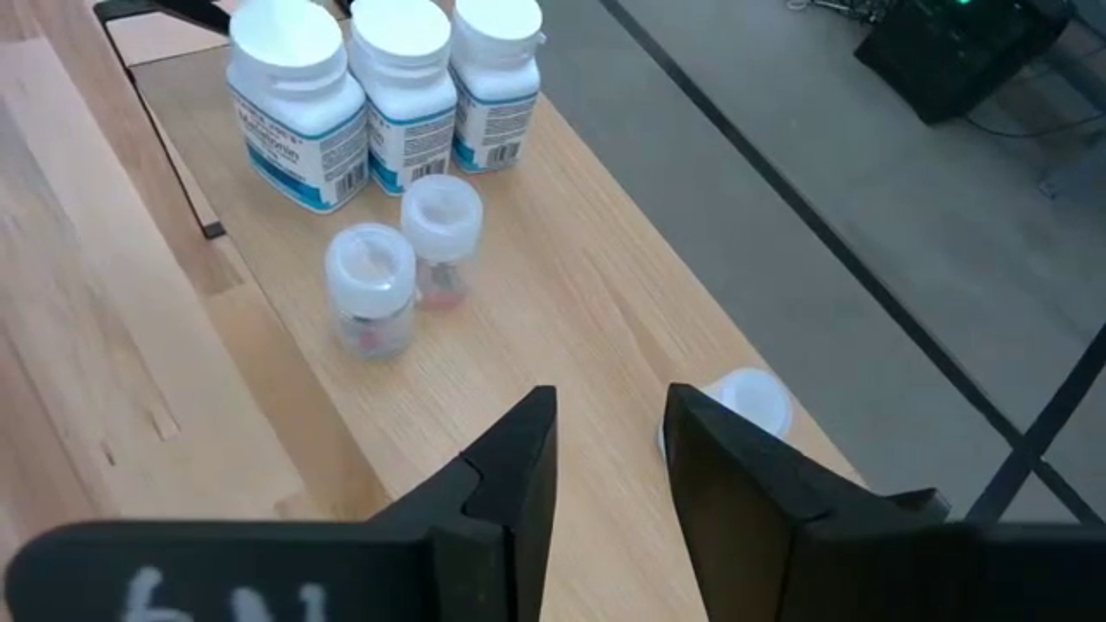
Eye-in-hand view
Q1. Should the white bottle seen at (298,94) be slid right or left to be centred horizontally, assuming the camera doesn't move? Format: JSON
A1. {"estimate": "right"}

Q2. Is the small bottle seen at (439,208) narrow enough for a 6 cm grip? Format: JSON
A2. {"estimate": true}

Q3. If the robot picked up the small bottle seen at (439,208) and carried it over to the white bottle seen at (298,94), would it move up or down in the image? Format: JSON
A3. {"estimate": "up"}

